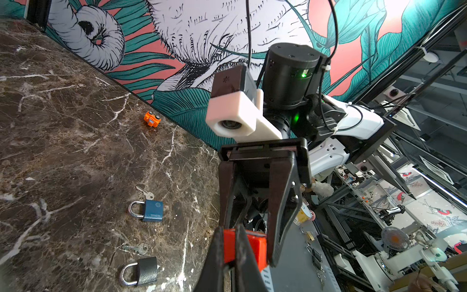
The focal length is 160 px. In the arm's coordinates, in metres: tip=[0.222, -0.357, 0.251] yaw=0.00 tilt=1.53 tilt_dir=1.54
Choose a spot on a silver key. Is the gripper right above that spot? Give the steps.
Silver key: at (149, 196)
Spot straight below the gripper: below the image
Offset right in the image: about -0.028 m
Offset up in the image: about 0.191 m
Image right, in the arm's axes = (cos(yaw), sin(yaw)) = (cos(0.00), sin(0.00)) = (1.000, 0.000)
Image up, in the arm's axes = (-sin(yaw), cos(yaw)) = (0.000, 1.000)
Move = offset right * image right + offset up * image up = -0.028 * (1.000, 0.000) + 0.191 * (0.000, 1.000) = (-0.028, 0.191) m
Target = tip + move = (0.222, -0.357) + (-0.028, 0.191) = (0.194, -0.166) m
Length of the move = sqrt((-0.028)^2 + 0.191^2) = 0.193 m
Lined up (within 0.02 m)? 0.193 >= 0.02, so no
